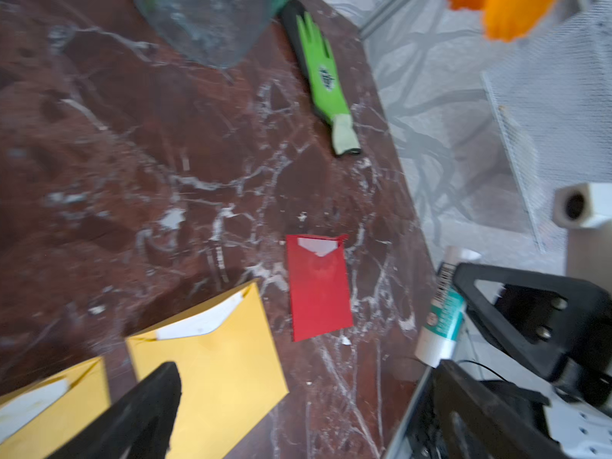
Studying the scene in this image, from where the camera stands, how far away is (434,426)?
409 millimetres

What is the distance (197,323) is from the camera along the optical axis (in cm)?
20.5

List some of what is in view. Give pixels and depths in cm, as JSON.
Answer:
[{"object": "red envelope", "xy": [318, 290], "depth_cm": 31.6}, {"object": "glue stick", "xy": [442, 314], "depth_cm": 19.6}]

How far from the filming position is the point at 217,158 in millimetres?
259

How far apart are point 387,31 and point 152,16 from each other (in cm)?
64.7

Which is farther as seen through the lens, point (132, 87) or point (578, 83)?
point (578, 83)

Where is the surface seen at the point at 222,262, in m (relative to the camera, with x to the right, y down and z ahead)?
(-0.077, 0.028, 0.238)

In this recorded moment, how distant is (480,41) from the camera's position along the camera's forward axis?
1.856ft

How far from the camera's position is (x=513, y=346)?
0.173m

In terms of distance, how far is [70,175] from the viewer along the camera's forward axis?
0.570 feet

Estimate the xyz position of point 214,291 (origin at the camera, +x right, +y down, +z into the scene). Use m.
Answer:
(-0.080, 0.051, 0.226)

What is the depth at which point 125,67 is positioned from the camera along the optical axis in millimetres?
215

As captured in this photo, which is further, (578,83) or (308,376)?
(578,83)

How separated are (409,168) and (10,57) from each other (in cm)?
72.5

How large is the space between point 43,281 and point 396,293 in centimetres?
45.3

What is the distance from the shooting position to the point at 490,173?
1.973ft

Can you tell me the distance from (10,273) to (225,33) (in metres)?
0.243

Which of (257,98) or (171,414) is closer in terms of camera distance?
(171,414)
